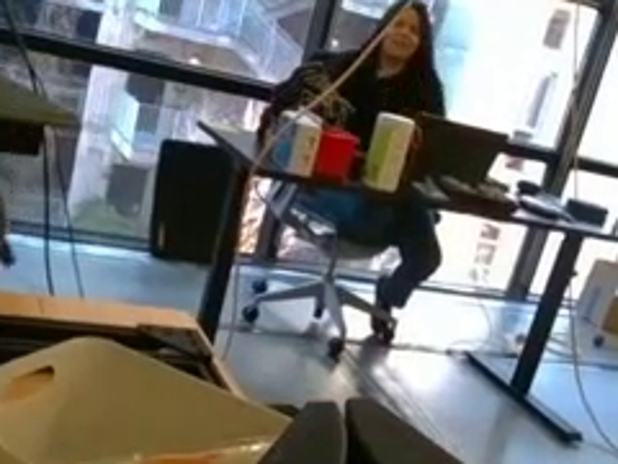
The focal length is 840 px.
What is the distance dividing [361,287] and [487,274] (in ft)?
2.917

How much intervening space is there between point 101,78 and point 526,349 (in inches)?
81.92

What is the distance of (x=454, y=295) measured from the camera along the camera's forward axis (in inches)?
168.02

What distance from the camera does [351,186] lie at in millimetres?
2472

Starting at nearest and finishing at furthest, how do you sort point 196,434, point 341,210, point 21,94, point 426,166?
1. point 196,434
2. point 21,94
3. point 426,166
4. point 341,210

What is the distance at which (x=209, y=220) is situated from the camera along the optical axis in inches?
141.68

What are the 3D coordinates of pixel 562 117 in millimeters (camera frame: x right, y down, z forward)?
(1265, -568, 4276)

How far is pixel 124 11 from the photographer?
11.464 feet

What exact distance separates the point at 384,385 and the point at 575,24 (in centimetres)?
211.9

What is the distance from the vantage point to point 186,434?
22.36 inches

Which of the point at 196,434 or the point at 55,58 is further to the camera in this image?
the point at 55,58

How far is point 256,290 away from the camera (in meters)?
3.541

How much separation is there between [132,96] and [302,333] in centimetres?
124.5

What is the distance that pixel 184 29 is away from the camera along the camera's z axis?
11.764 feet

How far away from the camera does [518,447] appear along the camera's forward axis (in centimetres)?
293.5

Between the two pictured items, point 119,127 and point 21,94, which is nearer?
point 21,94

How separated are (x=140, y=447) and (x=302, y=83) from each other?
2.324 metres

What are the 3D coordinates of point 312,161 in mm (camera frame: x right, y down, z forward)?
(8, -199, 2403)

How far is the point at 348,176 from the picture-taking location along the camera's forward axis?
2524 mm

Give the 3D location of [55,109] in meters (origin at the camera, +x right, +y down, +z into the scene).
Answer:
(-0.367, -0.176, 1.200)

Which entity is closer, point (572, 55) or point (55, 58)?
point (55, 58)

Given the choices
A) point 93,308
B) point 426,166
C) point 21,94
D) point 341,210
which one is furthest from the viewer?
point 341,210

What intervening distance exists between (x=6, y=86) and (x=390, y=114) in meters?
1.438
